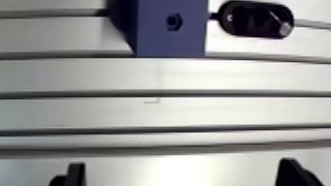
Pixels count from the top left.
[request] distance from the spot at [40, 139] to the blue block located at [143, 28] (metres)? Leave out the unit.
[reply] 0.202
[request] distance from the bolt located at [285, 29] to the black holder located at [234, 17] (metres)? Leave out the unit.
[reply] 0.064
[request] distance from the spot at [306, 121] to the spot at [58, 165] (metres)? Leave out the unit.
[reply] 0.359
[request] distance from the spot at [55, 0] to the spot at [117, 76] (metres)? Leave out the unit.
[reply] 0.118
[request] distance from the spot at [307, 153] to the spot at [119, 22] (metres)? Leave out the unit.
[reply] 0.338
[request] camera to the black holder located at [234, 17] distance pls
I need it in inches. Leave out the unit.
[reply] 18.8
